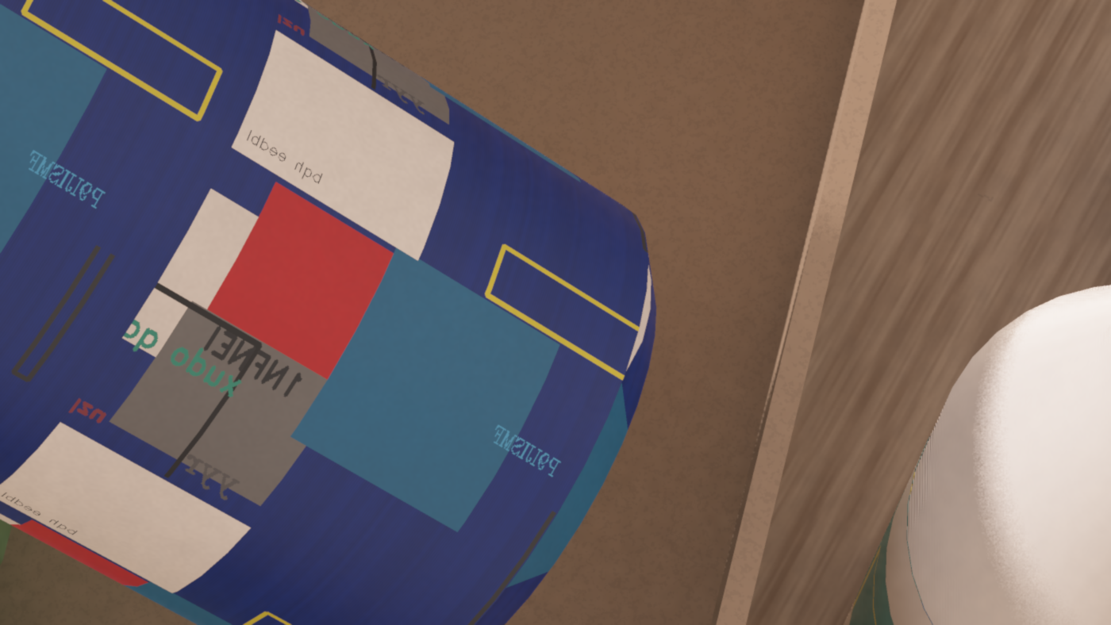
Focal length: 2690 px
Checking pixel <796, 402> against pixel <138, 339>, the farther from the camera turns out to be pixel <796, 402>.
Checking pixel <636, 54> against pixel <913, 562>, the farther from the camera turns out to be pixel <636, 54>.
The z-distance from the camera to pixel <426, 615> is 35.5 centimeters.
In the real scene, pixel <796, 402> and pixel <138, 339> are separated by 10.2 centimeters, point to point.
The estimated depth of pixel <303, 442> from the camera is 34.2 centimeters.
